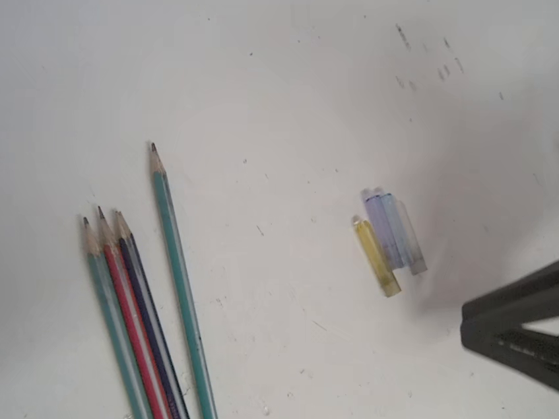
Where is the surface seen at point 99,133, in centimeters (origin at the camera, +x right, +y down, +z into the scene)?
(-8.9, -3.3, 23.1)

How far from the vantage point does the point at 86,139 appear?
8.91 inches

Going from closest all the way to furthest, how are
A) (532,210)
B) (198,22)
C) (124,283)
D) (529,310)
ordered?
(124,283) → (529,310) → (198,22) → (532,210)

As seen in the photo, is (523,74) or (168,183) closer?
(168,183)

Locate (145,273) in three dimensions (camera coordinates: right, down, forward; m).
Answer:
(-0.065, 0.031, 0.215)

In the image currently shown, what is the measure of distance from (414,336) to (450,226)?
0.093 metres

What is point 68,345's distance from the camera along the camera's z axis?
18.8 centimetres

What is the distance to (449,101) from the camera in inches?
15.18

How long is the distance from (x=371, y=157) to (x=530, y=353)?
0.505 ft

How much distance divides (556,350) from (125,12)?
0.991ft

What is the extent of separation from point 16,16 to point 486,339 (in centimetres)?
29.2

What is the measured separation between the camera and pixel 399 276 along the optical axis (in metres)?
0.293

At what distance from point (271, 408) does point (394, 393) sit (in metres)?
0.085

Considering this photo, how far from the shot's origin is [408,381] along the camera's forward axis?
0.267 meters

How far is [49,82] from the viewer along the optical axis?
228mm

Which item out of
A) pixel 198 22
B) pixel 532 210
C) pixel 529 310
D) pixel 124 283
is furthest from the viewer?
pixel 532 210

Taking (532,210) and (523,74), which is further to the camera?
(523,74)

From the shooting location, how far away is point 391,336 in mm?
273

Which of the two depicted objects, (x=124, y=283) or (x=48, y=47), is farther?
(x=48, y=47)

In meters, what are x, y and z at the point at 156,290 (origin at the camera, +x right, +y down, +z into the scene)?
(-0.059, 0.039, 0.215)

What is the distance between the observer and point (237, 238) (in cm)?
24.6

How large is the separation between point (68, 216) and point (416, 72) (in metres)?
0.288

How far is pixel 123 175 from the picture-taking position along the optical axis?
228 millimetres
